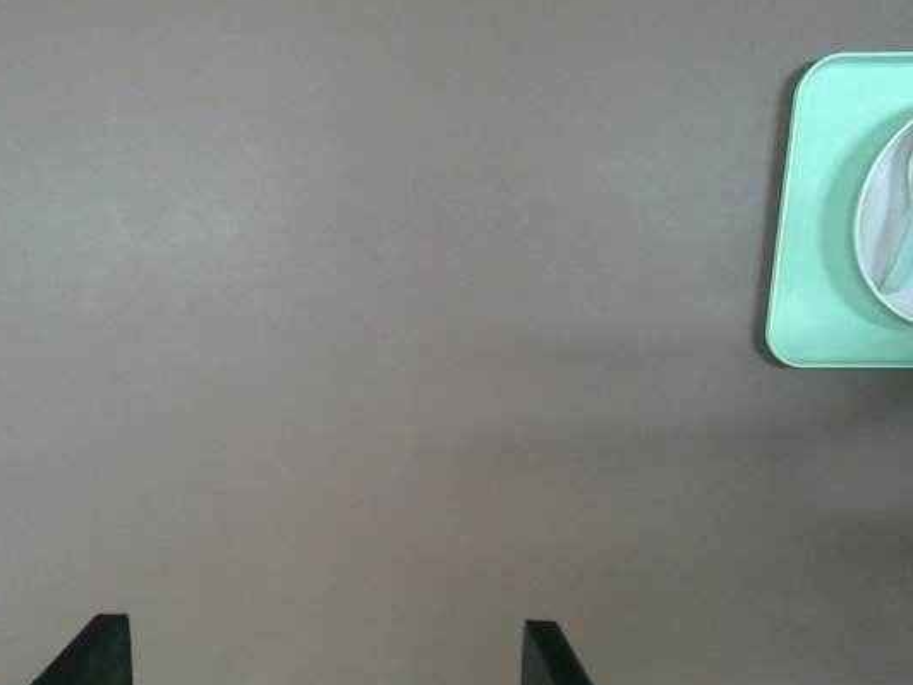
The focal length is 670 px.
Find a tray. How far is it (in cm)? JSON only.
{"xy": [853, 98], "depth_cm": 56.6}
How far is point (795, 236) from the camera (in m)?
0.587
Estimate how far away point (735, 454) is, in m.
0.627
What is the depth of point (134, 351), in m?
0.617
